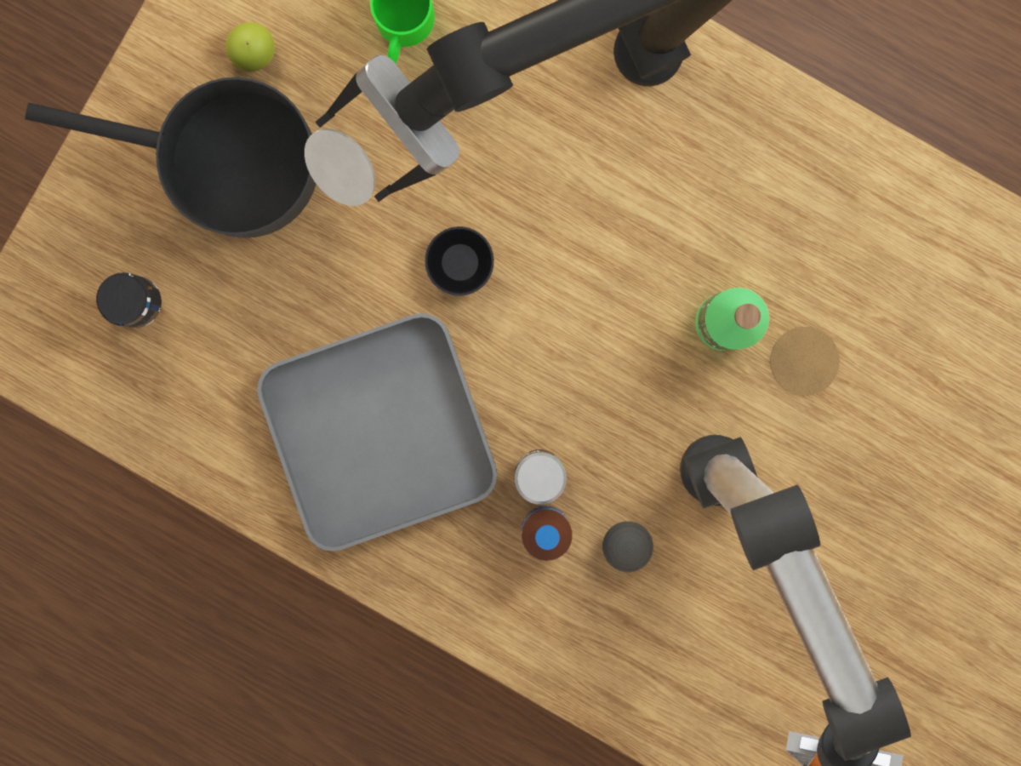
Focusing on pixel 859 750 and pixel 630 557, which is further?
pixel 630 557

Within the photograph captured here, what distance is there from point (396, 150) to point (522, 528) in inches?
20.82

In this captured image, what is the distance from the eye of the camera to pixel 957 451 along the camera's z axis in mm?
2954

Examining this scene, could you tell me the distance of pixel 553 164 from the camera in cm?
295.2

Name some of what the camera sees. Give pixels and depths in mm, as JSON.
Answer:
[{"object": "bowl", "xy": [459, 260], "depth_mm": 2949}, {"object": "bottle", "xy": [546, 533], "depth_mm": 2818}]

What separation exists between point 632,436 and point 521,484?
200mm

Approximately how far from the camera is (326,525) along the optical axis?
295.1cm

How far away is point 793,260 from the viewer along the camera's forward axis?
9.688 ft

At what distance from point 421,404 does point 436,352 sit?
7.1 centimetres

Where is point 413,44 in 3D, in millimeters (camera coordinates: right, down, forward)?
(-128, -444, 2943)

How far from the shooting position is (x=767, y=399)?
2954mm

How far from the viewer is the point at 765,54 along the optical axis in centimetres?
295.2

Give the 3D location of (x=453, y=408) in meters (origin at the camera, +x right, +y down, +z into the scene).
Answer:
(-0.075, 0.034, 2.951)

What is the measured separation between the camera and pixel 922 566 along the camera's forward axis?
9.693 feet

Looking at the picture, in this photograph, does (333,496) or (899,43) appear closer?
(333,496)

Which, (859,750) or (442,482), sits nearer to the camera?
(859,750)

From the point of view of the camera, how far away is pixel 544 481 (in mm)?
2832

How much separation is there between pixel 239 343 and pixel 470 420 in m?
0.32
